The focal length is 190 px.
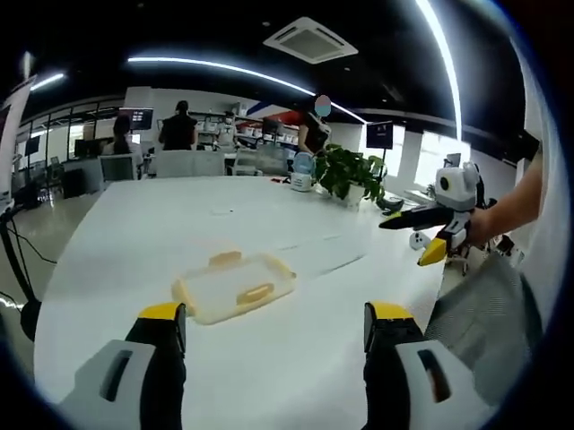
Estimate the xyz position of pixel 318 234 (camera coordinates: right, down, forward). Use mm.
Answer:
(104, 49, 528)

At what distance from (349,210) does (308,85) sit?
4405 millimetres

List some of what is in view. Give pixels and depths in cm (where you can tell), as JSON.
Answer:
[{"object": "yellow latch", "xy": [257, 292], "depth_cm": 24.0}, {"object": "small jug", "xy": [302, 171], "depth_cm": 99.3}, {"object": "big white table", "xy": [134, 224], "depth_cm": 39.6}, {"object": "potted plant", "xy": [349, 174], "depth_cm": 78.7}, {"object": "clear plastic container", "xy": [236, 285]}]

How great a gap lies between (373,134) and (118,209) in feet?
8.826

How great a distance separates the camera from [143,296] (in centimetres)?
20.8

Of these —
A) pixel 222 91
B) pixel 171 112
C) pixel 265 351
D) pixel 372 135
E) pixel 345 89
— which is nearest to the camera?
pixel 265 351

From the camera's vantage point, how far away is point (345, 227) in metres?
0.602

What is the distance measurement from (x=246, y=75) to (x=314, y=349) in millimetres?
5330

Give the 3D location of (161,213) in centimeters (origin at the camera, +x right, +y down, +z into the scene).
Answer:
(-35.8, -1.0, 48.7)

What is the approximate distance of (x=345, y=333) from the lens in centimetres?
21.7

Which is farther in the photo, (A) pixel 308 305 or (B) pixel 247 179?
(B) pixel 247 179

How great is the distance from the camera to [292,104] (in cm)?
556.4

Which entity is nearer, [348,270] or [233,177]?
[348,270]

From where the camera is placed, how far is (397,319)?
7.8 centimetres

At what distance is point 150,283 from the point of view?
0.238 metres

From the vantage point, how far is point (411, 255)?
0.470 metres

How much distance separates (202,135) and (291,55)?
336.3cm

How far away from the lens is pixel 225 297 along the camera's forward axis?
10.00 inches
